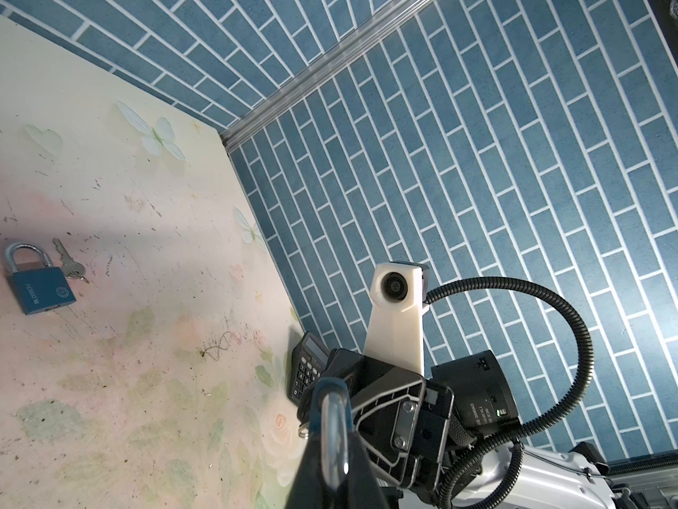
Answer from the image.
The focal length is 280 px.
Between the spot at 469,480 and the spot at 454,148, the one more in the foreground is the spot at 469,480.
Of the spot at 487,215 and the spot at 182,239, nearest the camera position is the spot at 182,239.
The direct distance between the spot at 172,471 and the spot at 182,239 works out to 29.7 cm.
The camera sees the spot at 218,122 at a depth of 70.3 cm.
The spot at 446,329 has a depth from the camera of 66.4 cm.
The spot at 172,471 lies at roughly 28.9 cm from the camera.
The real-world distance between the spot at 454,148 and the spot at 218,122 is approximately 54.9 cm.
